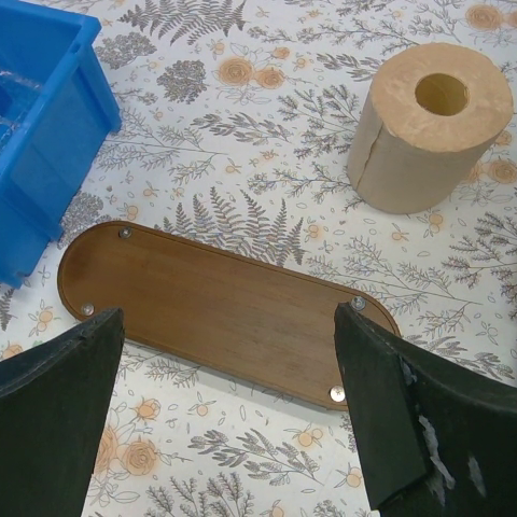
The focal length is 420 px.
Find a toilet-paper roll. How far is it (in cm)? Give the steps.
Position in the image: (438, 107)
Edge pixels: (371, 86), (472, 165)
Size in the image = sqrt((472 - 371)**2 + (165 - 86)**2) = 128 px
Physical size ~ 10.1 cm
Depth = focal length * physical size / size in the image = 420 * 10.1 / 128 = 33.1 cm
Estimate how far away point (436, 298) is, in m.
0.378
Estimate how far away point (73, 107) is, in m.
0.385
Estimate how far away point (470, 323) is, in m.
0.369
